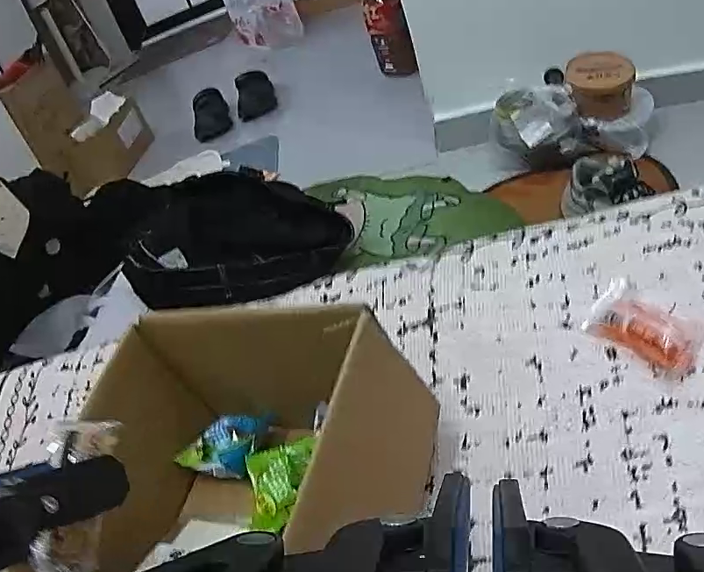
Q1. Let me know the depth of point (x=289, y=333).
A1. 30.8 cm.

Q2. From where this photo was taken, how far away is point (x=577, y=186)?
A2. 100.3 cm.

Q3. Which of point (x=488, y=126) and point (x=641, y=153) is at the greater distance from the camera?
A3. Point (x=488, y=126).

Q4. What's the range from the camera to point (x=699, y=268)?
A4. 32.6 cm.

